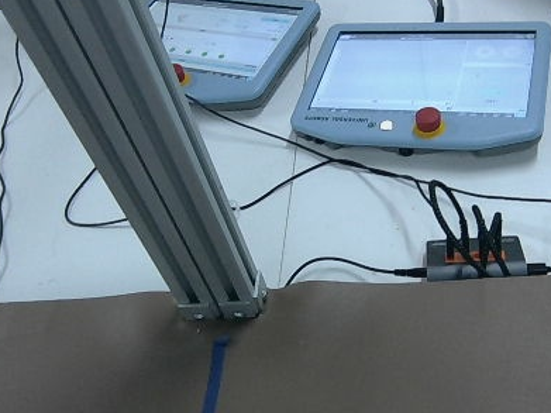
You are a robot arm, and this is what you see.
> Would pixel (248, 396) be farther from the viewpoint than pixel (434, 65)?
nope
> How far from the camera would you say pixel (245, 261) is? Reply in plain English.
Estimated at 19.2 inches.
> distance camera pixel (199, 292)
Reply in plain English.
It's 18.9 inches away.
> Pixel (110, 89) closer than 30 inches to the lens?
yep
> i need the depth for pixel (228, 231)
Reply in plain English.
Somewhere near 18.0 inches.
